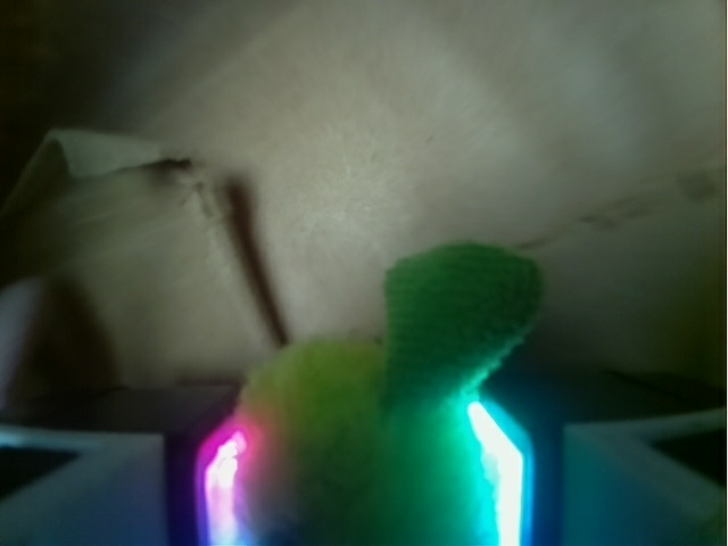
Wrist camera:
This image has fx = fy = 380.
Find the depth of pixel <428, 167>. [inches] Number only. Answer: 2.7
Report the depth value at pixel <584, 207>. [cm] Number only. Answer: 6.3
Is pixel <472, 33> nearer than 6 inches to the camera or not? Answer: yes
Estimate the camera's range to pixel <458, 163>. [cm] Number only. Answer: 6.7
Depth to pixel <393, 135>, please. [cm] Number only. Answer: 6.8
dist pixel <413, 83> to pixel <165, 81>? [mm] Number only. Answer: 48
